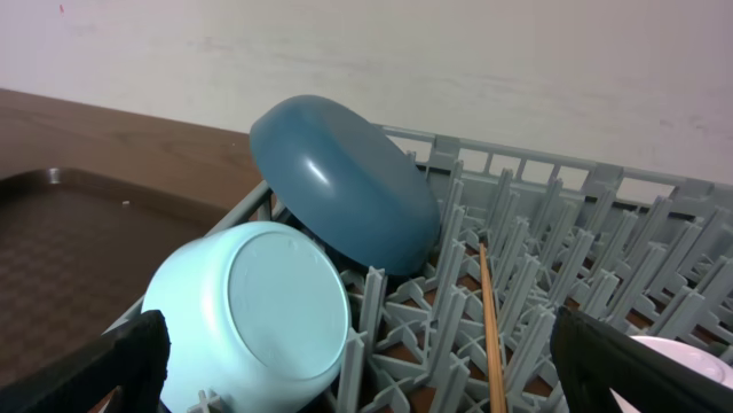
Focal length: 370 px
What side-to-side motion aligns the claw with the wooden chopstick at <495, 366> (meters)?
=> 0.094 right
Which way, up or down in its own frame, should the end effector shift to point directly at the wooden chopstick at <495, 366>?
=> down
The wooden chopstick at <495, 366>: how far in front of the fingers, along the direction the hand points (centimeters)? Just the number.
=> 12.1
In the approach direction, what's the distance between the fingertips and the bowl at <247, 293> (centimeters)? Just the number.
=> 7.5
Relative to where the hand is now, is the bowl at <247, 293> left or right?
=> left
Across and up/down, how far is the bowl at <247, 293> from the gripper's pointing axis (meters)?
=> 0.057 left and 0.044 down
